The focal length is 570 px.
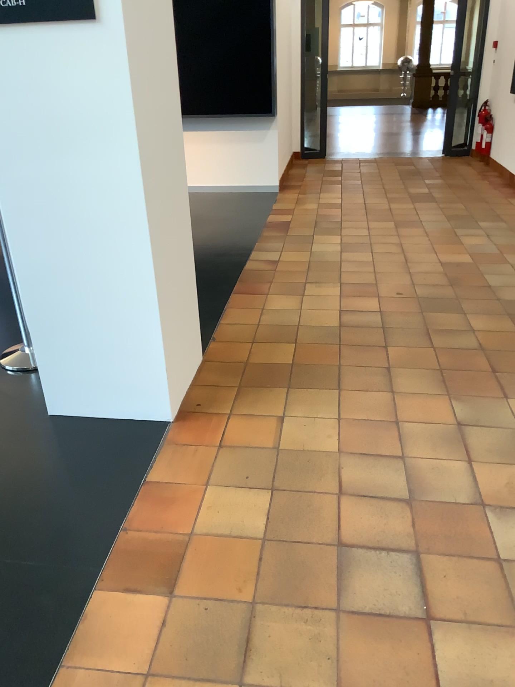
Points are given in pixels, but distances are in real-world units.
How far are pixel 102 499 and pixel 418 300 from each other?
2.46 metres

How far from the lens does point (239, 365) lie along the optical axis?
3.04 m

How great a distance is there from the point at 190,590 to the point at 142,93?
166 cm

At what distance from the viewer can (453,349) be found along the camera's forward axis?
3125 mm

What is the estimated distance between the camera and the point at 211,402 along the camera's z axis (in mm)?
2715

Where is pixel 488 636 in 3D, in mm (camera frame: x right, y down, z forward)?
(638, 825, 1570)

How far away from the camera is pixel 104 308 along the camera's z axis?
7.71 feet

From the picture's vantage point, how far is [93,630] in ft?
5.35

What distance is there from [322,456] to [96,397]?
1.03 m

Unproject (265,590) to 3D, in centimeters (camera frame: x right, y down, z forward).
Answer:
(3, 77, 172)

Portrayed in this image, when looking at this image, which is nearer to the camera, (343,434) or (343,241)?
(343,434)

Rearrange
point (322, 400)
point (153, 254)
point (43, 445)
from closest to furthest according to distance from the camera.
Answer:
point (153, 254) < point (43, 445) < point (322, 400)

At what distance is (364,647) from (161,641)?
0.56 meters

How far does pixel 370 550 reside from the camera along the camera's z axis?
1854 millimetres

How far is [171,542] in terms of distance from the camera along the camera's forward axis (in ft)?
6.27

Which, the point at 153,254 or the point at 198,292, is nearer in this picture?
the point at 153,254

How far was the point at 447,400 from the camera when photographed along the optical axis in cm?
265

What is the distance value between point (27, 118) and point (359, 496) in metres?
1.82

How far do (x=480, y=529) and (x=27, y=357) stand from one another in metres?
2.41

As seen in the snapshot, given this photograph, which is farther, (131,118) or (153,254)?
(153,254)

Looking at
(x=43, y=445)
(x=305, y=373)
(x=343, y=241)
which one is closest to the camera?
(x=43, y=445)

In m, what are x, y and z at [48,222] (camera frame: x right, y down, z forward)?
(-0.81, -0.44, 2.21)

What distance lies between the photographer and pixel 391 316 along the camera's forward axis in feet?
11.6
